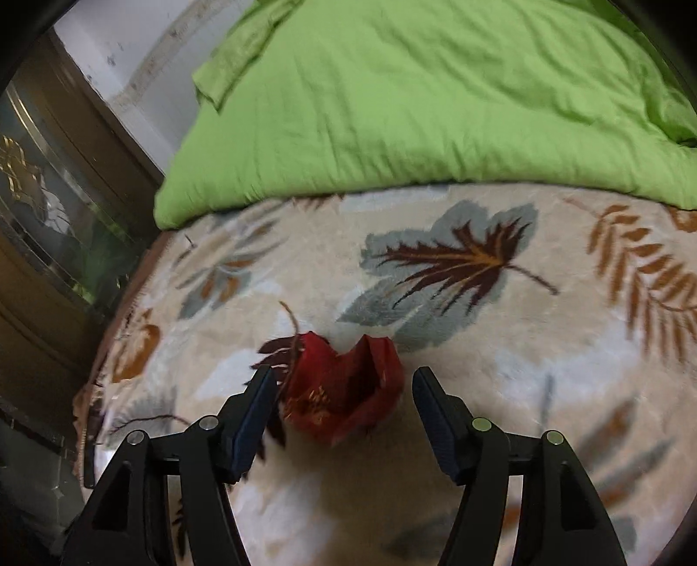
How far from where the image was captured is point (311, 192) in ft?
0.97

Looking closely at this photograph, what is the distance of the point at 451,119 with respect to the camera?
7.85 inches

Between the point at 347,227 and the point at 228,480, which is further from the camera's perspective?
the point at 347,227

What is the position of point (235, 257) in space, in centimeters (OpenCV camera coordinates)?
(-12.9, -5.2, 29.8)

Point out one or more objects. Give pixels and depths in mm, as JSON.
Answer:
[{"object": "red wrapper", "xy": [344, 388], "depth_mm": 122}, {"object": "leaf-patterned blanket", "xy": [479, 357], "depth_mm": 134}]

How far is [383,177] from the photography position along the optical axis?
24.8 centimetres

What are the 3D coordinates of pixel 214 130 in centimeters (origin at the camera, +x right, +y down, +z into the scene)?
(-20.0, -26.5, 31.7)

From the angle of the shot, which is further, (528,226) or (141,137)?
(141,137)

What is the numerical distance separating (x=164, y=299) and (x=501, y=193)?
43.3cm

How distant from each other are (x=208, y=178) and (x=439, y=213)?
0.33 meters

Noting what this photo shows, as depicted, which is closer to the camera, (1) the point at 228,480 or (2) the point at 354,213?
(1) the point at 228,480

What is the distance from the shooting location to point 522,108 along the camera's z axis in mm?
173

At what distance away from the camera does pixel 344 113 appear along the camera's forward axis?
23.5 centimetres

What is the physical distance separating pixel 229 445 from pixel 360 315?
0.436 feet

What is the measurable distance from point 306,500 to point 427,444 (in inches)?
3.11

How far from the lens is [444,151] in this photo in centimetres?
20.6

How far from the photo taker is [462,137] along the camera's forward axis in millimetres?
196

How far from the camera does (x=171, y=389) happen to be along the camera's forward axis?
0.701 feet
